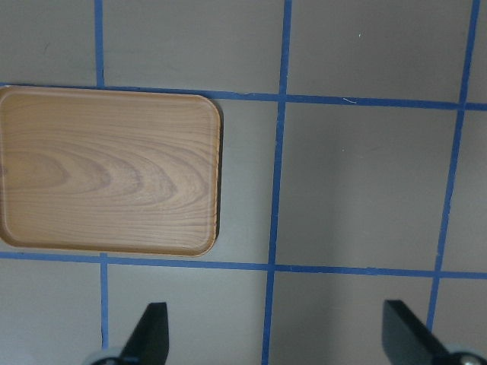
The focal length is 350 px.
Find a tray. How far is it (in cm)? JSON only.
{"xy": [107, 170], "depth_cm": 49.1}
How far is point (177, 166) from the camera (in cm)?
49.0
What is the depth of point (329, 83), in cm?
47.4
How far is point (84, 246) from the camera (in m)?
0.509
